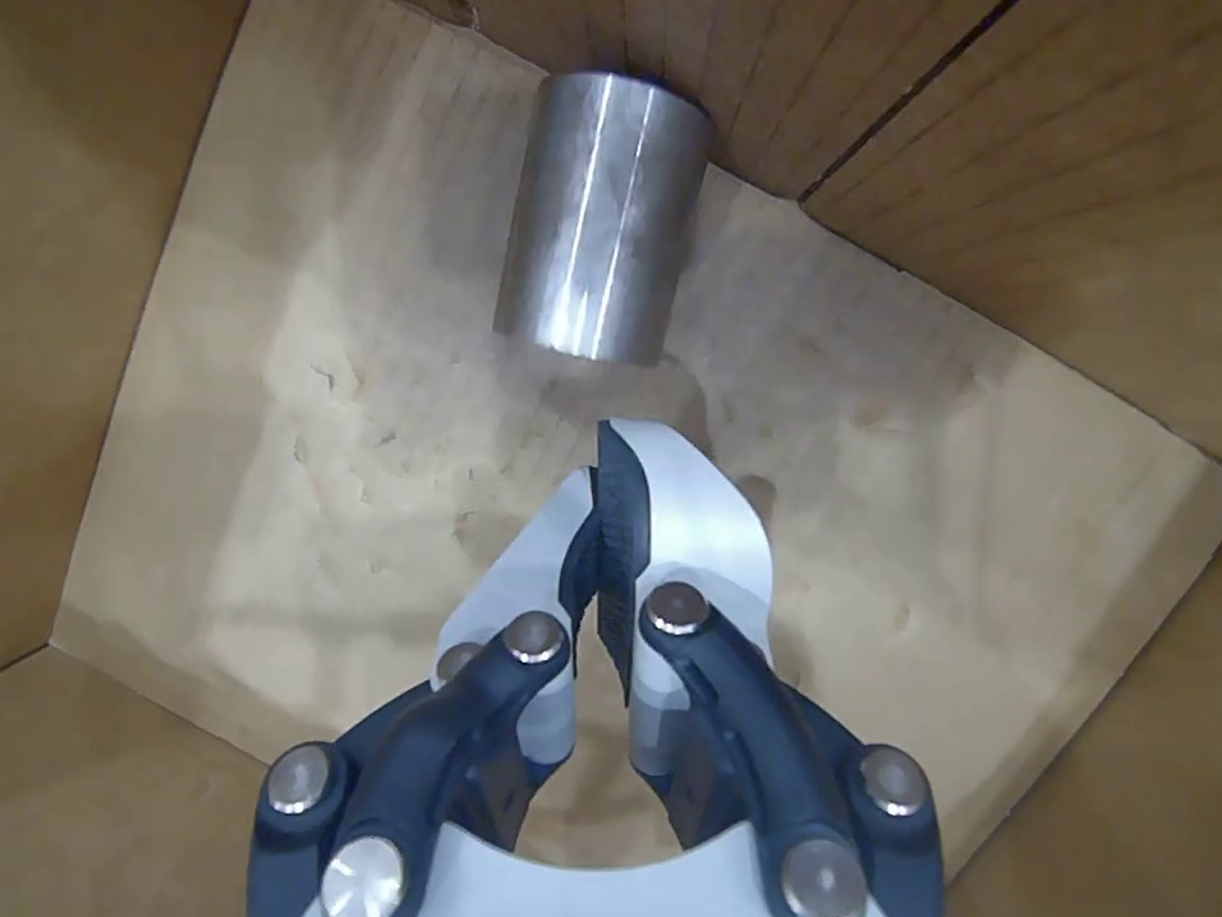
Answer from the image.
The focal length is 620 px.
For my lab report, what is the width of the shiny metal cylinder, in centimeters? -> 3.7 cm.
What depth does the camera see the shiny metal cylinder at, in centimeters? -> 11.8 cm.
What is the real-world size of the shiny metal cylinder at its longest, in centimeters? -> 5.3 cm.
